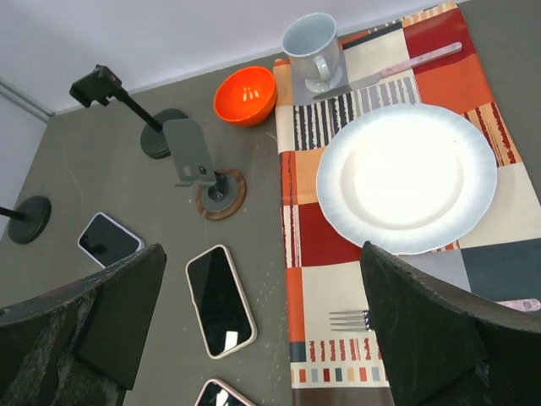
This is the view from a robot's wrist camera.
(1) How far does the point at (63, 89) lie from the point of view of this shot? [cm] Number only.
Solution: 83.0
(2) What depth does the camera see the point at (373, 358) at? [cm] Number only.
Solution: 37.6
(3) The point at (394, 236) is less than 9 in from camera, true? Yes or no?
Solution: no
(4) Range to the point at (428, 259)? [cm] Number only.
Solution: 39.5
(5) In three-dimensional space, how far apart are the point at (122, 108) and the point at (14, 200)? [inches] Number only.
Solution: 14.8
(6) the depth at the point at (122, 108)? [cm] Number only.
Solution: 77.1
